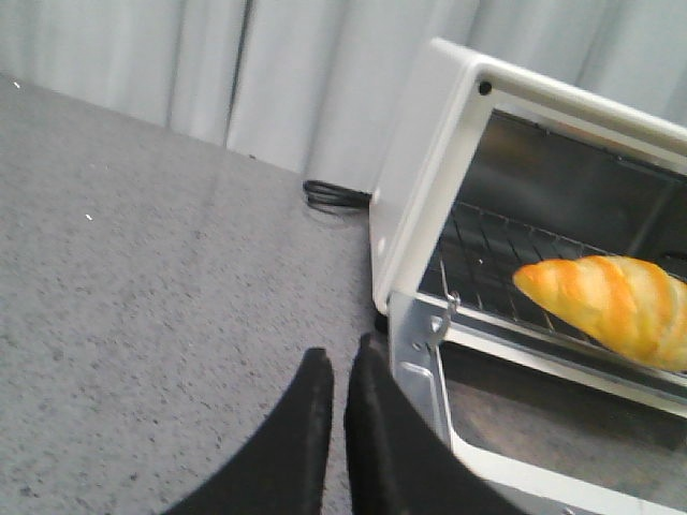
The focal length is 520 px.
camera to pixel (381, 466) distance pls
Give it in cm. 7 cm
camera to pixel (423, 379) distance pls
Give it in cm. 30 cm
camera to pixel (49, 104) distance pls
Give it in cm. 61 cm
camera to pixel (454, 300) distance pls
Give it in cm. 32 cm
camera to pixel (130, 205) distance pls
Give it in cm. 46 cm
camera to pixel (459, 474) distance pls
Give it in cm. 6 cm
